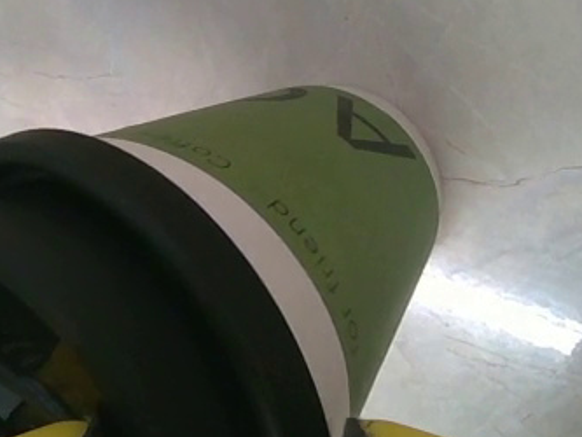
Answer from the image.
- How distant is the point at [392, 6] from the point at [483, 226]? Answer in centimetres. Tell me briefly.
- Looks like 6.3 cm.
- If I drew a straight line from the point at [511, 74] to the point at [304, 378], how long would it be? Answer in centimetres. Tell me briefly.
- Approximately 11.0 cm.
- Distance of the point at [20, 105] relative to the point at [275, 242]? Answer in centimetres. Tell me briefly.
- About 18.6 cm.
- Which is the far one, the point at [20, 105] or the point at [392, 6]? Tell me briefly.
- The point at [20, 105] is the farther one.
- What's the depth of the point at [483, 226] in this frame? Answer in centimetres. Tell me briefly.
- Roughly 18.9 cm.
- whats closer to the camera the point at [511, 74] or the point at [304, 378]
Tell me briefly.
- The nearer one is the point at [304, 378].
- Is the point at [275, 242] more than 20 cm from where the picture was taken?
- no
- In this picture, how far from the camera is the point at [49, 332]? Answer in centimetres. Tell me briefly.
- 9.4 cm, roughly.
